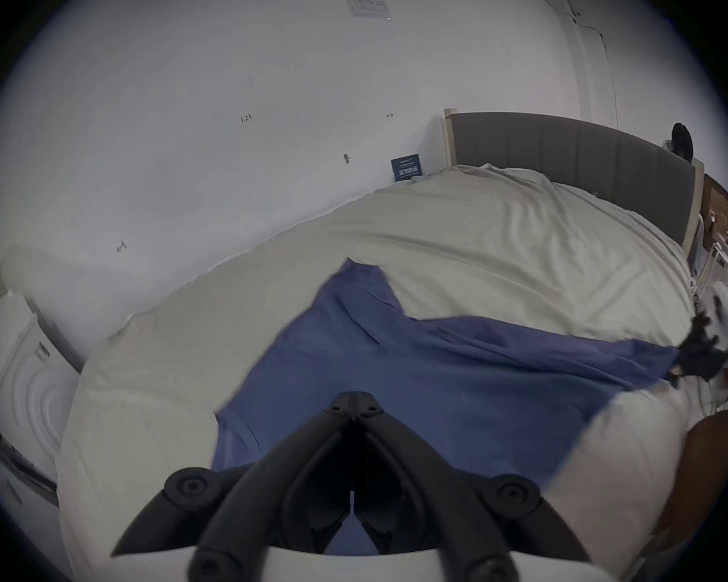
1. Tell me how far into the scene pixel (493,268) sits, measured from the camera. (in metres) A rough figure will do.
About 0.39 metres
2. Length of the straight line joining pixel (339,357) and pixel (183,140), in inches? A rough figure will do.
About 35 inches
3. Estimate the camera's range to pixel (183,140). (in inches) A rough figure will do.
About 21 inches
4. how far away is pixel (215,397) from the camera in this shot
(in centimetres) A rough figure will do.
About 29 centimetres
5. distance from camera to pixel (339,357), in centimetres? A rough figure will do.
About 31 centimetres
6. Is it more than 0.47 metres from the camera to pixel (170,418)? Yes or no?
No
